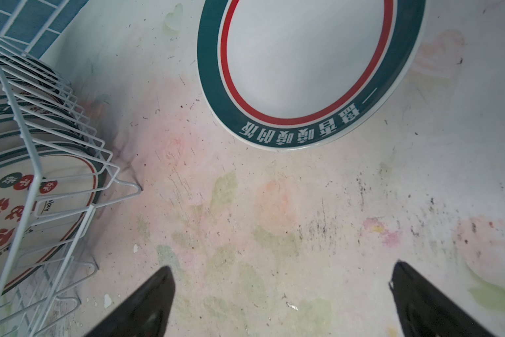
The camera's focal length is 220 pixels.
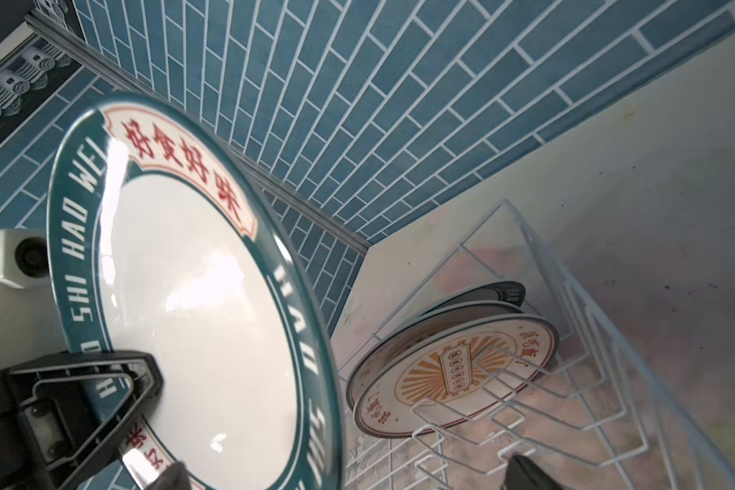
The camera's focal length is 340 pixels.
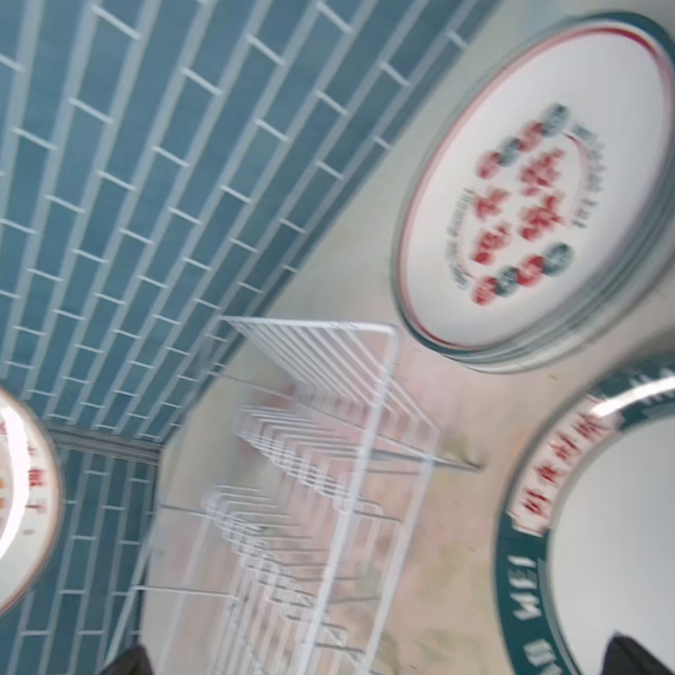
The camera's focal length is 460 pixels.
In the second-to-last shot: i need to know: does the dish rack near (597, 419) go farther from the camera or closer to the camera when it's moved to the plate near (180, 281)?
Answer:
Closer.
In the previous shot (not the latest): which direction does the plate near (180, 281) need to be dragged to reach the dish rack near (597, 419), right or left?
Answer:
Right.
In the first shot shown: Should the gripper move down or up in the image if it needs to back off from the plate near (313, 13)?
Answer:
Down.
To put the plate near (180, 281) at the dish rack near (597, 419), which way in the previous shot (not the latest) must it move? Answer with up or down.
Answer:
Down.
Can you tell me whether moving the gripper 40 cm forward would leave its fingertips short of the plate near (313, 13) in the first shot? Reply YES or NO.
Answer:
NO.
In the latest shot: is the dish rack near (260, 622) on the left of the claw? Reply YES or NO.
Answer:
YES.
